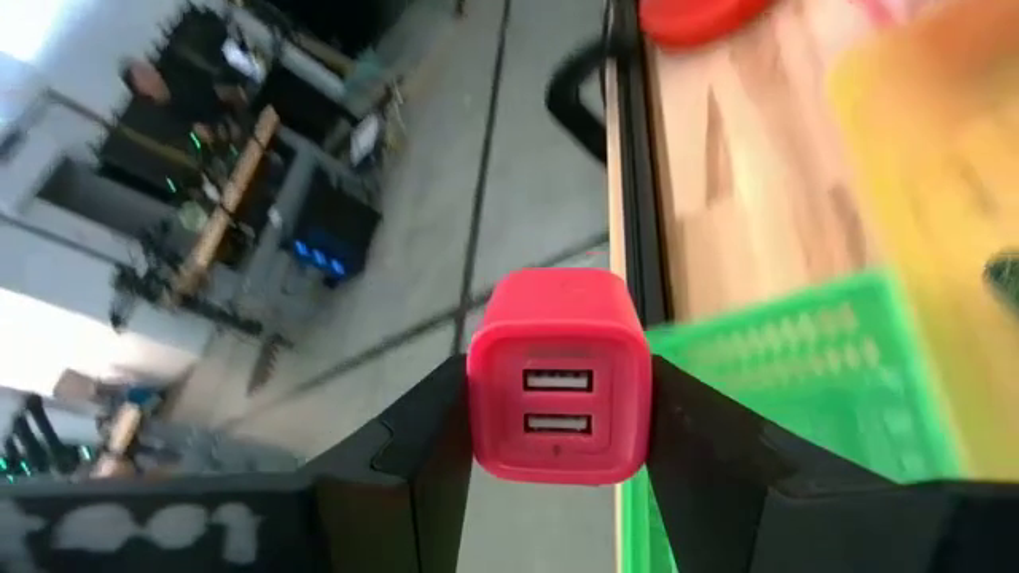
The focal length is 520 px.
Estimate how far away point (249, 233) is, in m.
3.156
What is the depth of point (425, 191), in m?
3.101
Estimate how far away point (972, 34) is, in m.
0.208
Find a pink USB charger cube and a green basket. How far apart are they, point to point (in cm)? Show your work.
Pink USB charger cube: pixel (561, 355), depth ≈ 8.8 cm
Green basket: pixel (812, 357), depth ≈ 21.5 cm
Offset in the image plane ≈ 11.9 cm
Depth offset = 21.5 − 8.8 = 12.7 cm
Straight-line distance = √(offset in the image plane² + depth offset²) = √(11.9² + 12.7²) = 17.4 cm
